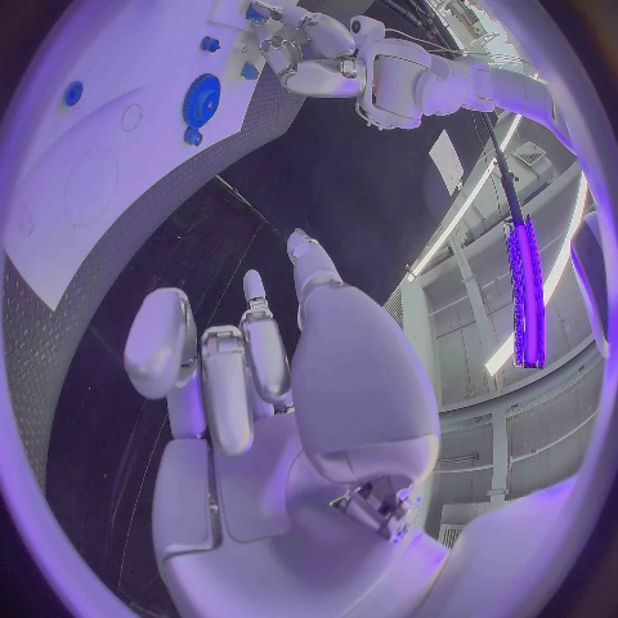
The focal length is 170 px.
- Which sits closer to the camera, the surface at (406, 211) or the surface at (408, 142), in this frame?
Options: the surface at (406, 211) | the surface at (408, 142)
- the surface at (408, 142)
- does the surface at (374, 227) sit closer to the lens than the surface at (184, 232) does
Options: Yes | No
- No
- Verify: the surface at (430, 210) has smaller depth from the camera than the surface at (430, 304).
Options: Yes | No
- Yes
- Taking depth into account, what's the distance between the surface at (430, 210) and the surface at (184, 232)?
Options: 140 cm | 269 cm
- 140 cm
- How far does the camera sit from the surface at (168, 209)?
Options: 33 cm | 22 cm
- 22 cm
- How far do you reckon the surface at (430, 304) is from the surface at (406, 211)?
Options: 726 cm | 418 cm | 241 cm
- 241 cm
